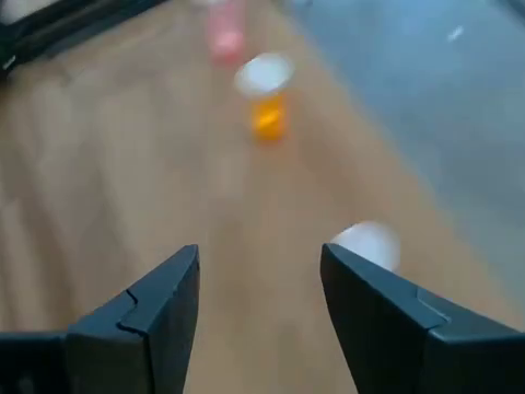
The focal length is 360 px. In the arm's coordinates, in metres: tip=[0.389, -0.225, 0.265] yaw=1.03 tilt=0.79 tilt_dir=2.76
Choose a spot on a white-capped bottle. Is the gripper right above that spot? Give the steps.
White-capped bottle: at (368, 245)
Where the gripper would land: (281, 306)
Error right in the image ~ 0.043 m
Error up in the image ~ 0.019 m
Image right, in the arm's axes = (cos(yaw), sin(yaw)) = (cos(1.03), sin(1.03)) = (0.515, 0.857)
Image up, in the arm's axes = (-sin(yaw), cos(yaw)) = (-0.857, 0.515)
Move = error right * image right + error up * image up = 0.043 * (0.515, 0.857) + 0.019 * (-0.857, 0.515) = (0.006, 0.047) m
Target = tip + move = (0.389, -0.225) + (0.006, 0.047) = (0.395, -0.178) m
Length of the move = sqrt(0.006**2 + 0.047**2) = 0.047 m
Lined up (within 0.02 m)? 0.047 >= 0.02, so no
